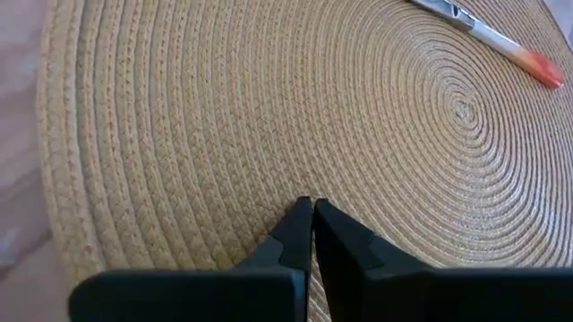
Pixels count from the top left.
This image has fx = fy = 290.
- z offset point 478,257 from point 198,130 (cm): 4.0
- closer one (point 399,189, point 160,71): point 160,71
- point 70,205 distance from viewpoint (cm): 8.1
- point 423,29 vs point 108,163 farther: point 423,29
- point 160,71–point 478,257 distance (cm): 16.1
